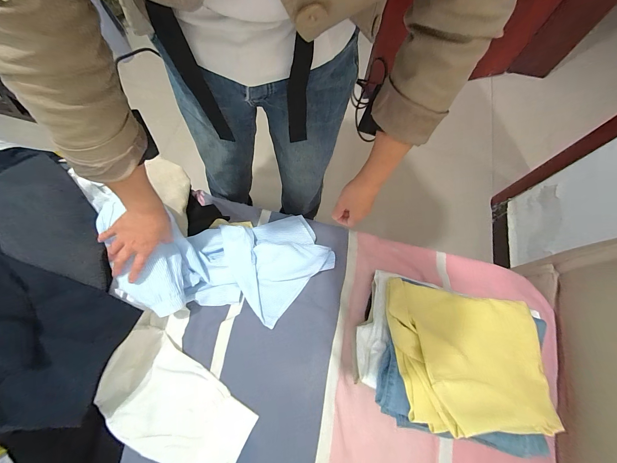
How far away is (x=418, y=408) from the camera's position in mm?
416

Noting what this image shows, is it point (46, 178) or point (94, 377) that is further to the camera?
point (46, 178)

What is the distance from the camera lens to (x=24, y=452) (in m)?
0.43

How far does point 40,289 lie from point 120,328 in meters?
0.13

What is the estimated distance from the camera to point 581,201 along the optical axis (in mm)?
1116

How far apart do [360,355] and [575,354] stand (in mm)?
496

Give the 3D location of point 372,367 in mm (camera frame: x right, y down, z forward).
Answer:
(115, 246, 471)

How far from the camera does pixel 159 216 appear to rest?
424 millimetres

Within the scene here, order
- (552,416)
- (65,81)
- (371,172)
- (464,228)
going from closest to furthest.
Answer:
(65,81)
(371,172)
(552,416)
(464,228)

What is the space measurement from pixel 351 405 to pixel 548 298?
54.3 cm

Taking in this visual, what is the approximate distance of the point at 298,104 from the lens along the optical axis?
1.338 ft

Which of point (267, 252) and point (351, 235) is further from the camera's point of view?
point (351, 235)

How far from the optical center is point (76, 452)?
46.5 centimetres

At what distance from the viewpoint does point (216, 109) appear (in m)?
0.42

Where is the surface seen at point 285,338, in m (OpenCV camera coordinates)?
(-0.050, 0.235, 0.572)

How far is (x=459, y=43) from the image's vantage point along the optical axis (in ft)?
0.86

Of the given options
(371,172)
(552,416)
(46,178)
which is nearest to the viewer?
(371,172)

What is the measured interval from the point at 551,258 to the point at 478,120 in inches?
44.34

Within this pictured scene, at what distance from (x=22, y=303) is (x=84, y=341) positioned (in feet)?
0.36

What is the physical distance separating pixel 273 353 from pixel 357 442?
0.777ft

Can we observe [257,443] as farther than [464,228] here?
No

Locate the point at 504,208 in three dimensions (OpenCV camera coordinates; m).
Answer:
(0.878, -0.104, 1.172)

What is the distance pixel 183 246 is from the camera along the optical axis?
539mm
